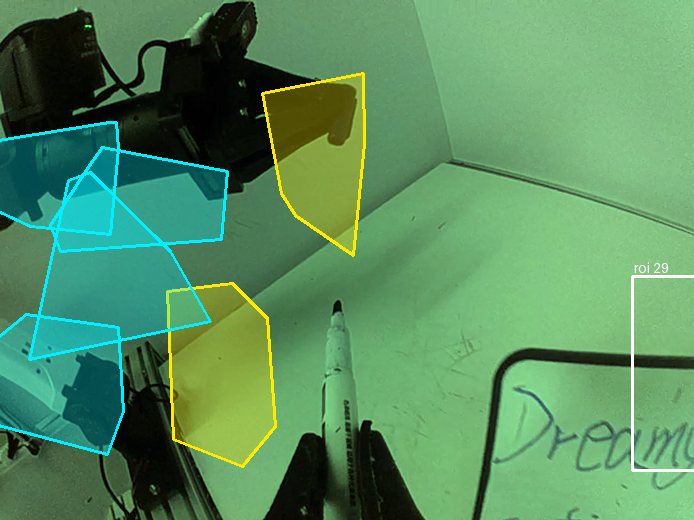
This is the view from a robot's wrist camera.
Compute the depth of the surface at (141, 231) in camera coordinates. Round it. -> About 52cm
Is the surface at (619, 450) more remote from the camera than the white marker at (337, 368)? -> Yep
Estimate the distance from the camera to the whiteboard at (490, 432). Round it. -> About 19cm
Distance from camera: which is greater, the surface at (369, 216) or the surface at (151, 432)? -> The surface at (369, 216)
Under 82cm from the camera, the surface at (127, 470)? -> Yep
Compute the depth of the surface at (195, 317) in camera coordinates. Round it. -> About 61cm
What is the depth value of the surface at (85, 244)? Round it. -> About 47cm
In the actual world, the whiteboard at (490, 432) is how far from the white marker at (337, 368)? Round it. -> About 14cm
